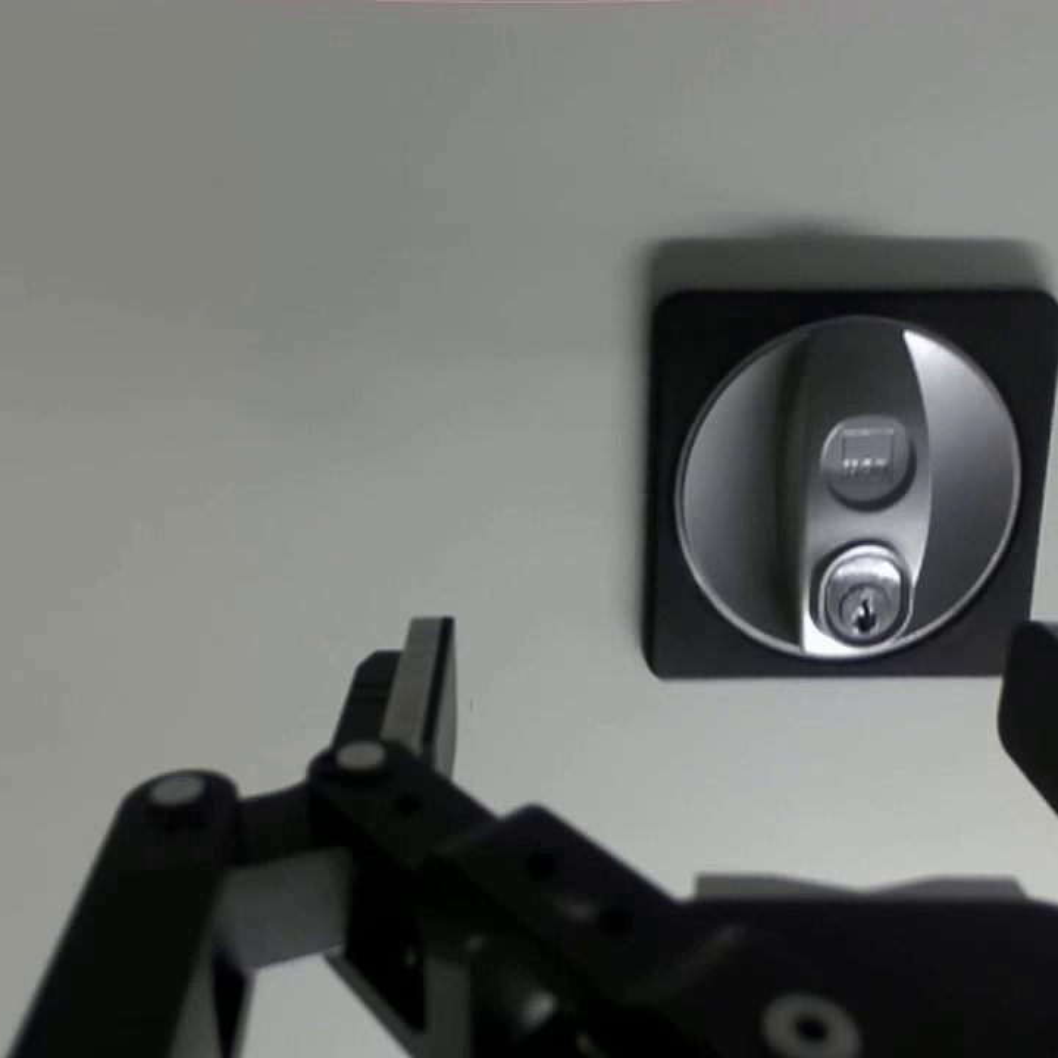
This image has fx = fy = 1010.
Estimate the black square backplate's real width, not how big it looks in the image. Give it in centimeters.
Approx. 8.8 centimeters.
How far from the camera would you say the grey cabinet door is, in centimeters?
Approx. 21.6 centimeters.
